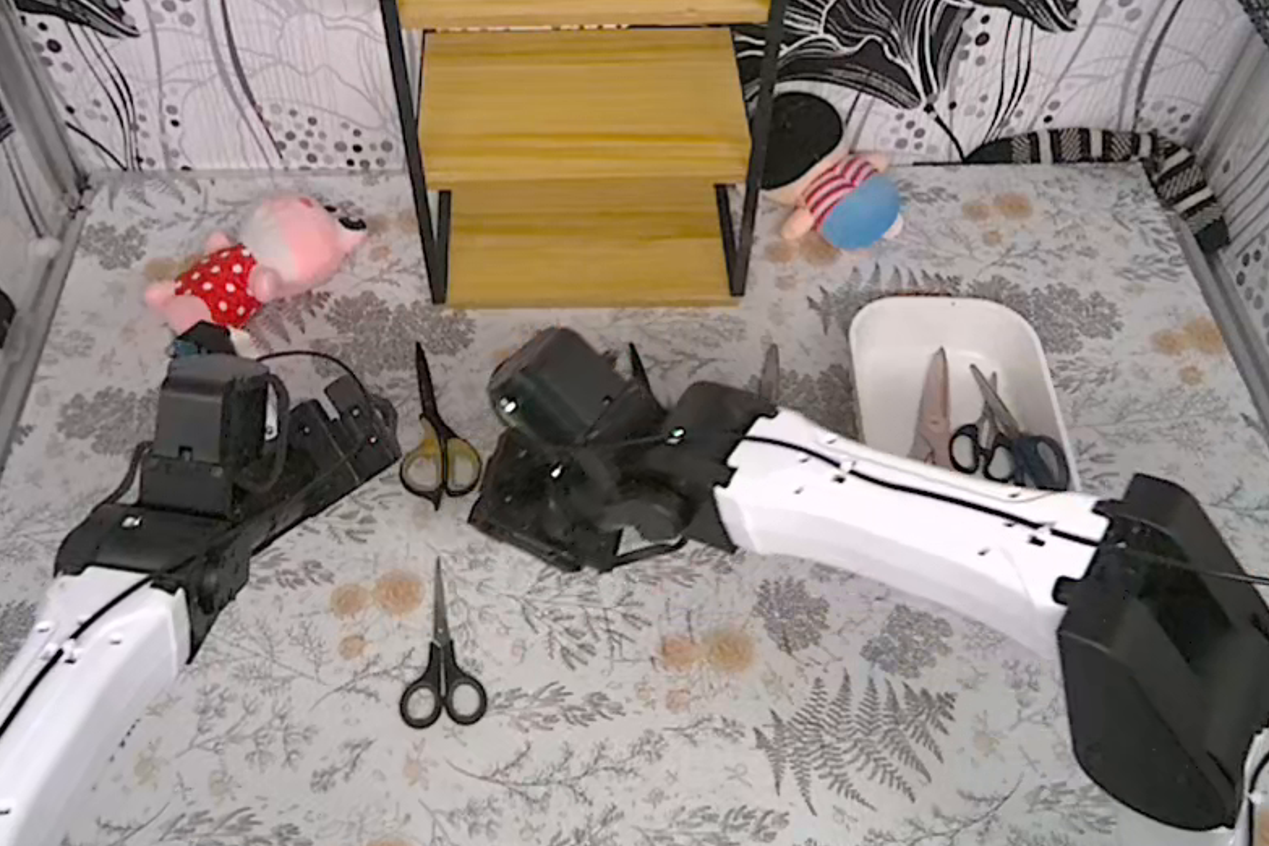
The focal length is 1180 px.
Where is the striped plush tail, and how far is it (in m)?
(1172, 164), 1.234 m
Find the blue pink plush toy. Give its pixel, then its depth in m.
(853, 205), 1.138 m
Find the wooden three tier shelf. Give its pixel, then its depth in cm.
(581, 46), 113.4 cm
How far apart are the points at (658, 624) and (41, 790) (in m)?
0.537
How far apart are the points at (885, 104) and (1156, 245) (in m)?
0.301
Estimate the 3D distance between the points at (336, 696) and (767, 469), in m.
0.466
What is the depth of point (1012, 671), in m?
0.899
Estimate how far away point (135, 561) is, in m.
0.586
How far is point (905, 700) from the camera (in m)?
0.885
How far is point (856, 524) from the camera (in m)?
0.556
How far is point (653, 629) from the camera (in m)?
0.926
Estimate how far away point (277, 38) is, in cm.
114.9
